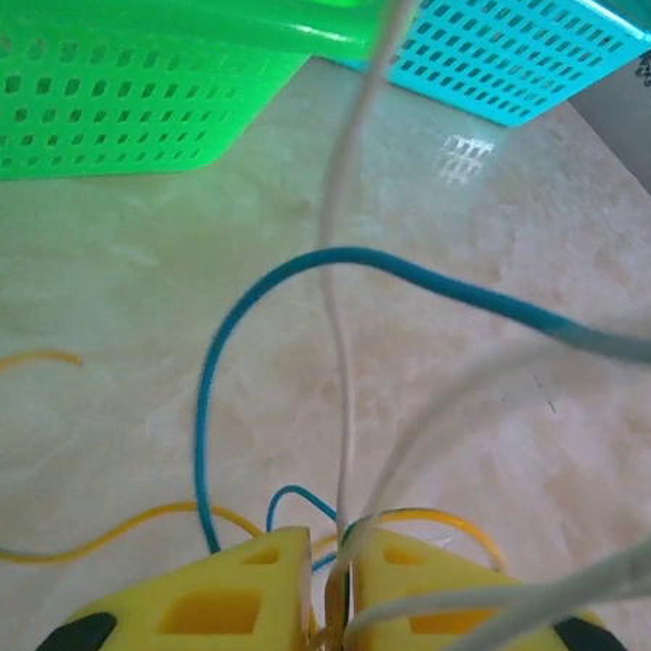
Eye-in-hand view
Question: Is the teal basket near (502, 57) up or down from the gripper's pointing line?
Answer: Up.

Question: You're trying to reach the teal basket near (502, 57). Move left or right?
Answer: Right.

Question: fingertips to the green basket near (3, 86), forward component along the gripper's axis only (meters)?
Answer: 0.084 meters.

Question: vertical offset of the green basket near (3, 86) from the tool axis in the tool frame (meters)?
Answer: Up by 0.069 meters.

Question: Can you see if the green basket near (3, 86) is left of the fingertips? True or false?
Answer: True.

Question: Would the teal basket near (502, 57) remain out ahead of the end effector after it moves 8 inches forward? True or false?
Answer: True.

